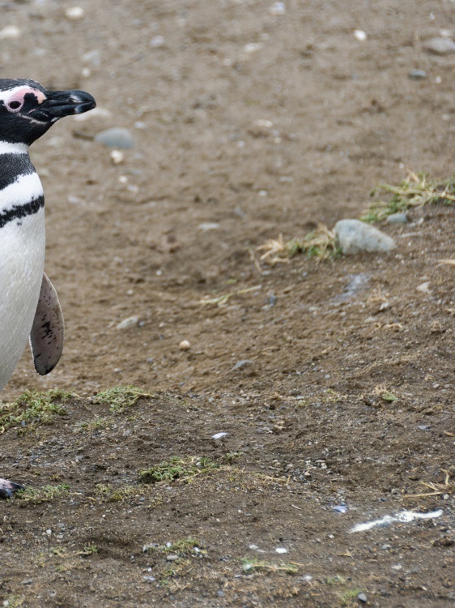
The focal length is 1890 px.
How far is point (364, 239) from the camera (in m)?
8.85
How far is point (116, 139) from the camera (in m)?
12.85
